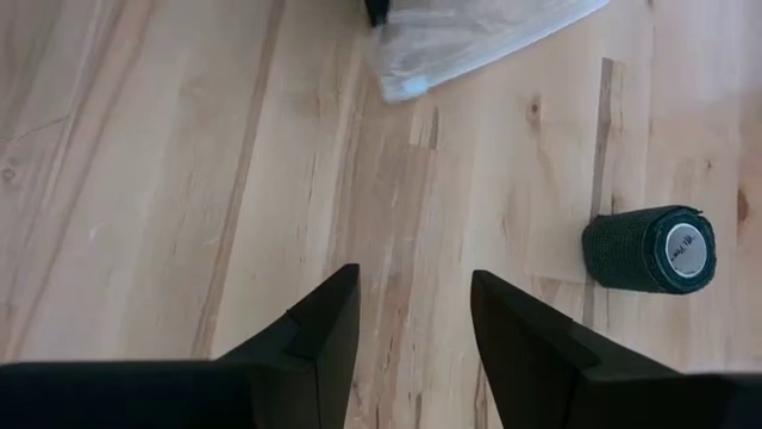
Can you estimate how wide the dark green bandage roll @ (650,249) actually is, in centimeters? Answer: That'd be about 4.7 cm.
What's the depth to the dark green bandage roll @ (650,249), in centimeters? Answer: 21.0 cm.
